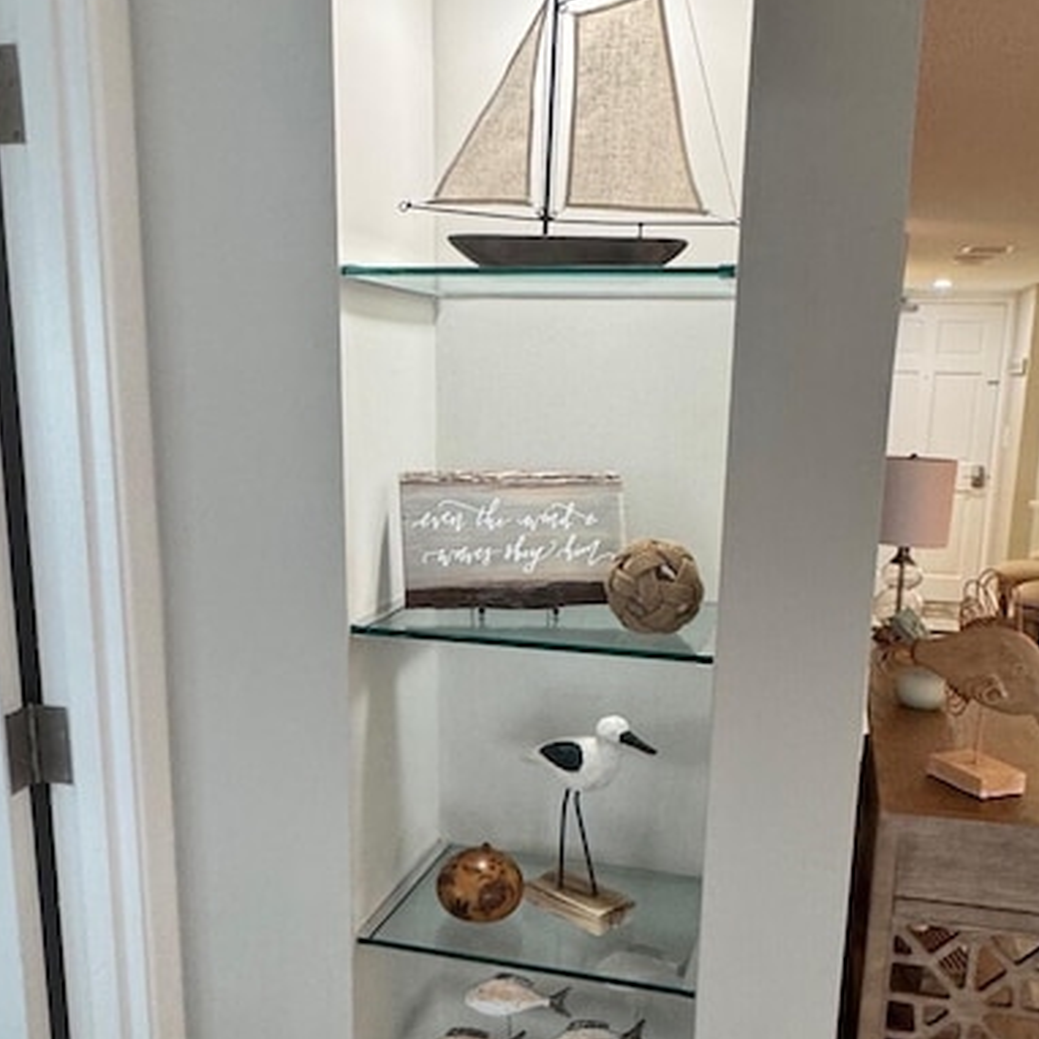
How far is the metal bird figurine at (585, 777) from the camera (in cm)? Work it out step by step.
Edges: (624, 718), (556, 883)
True size: about 24.1 cm
Apparent size = sqrt((624 - 556)^2 + (883 - 718)^2) = 178 px
Focal length: about 1140 px
Depth = focal length * true size / apparent size = 1140 * 24.1 / 178 = 154.3 cm
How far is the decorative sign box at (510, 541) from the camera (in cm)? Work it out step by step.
Edges: (398, 541), (623, 541)
True size: about 28.9 cm
Apparent size = 623 - 398 = 225 px
Depth = focal length * true size / apparent size = 1140 * 28.9 / 225 = 146.4 cm
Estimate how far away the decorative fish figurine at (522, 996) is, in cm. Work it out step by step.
Edges: (465, 995), (567, 995)
True size: about 14.5 cm
Apparent size = 567 - 465 = 102 px
Depth = focal length * true size / apparent size = 1140 * 14.5 / 102 = 162.1 cm
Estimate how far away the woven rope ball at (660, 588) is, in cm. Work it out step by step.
Edges: (604, 588), (704, 588)
True size: about 12.2 cm
Apparent size = 704 - 604 = 100 px
Depth = focal length * true size / apparent size = 1140 * 12.2 / 100 = 139.1 cm
